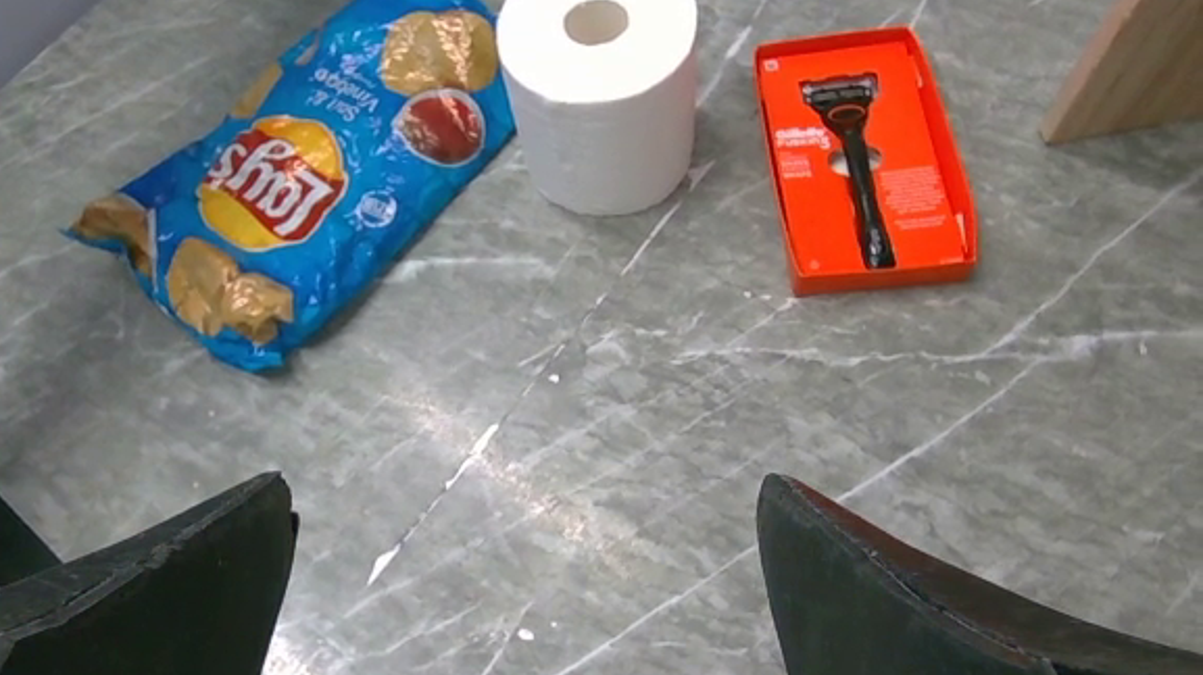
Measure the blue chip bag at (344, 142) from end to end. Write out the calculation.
Real size ≈ 27.3 cm
Edges: (162, 305), (489, 14)
Size in the image = sqrt((489 - 162)^2 + (305 - 14)^2) = 438 px
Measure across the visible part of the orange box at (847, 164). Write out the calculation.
Real size ≈ 10.2 cm
Edges: (774, 178), (953, 145)
Size in the image = sqrt((953 - 774)^2 + (178 - 145)^2) = 182 px
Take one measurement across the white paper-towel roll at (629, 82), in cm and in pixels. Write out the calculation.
Real size ≈ 10.1 cm
Edges: (507, 82), (695, 82)
Size in the image = 695 - 507 = 188 px
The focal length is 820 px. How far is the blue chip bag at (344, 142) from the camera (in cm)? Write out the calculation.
Depth = focal length * real size / size in the image = 820 * 27.3 / 438 = 51.1 cm
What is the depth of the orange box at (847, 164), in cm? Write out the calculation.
Depth = focal length * real size / size in the image = 820 * 10.2 / 182 = 46.0 cm
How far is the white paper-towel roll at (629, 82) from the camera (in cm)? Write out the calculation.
Depth = focal length * real size / size in the image = 820 * 10.1 / 188 = 44.1 cm
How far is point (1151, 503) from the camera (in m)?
0.399
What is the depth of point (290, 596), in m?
0.441
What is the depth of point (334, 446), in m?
0.472
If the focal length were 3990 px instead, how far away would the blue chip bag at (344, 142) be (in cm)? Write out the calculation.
Depth = focal length * real size / size in the image = 3990 * 27.3 / 438 = 248.7 cm
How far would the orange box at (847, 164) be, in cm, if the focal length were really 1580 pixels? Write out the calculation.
Depth = focal length * real size / size in the image = 1580 * 10.2 / 182 = 88.5 cm
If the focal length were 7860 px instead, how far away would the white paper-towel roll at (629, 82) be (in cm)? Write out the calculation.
Depth = focal length * real size / size in the image = 7860 * 10.1 / 188 = 422.3 cm
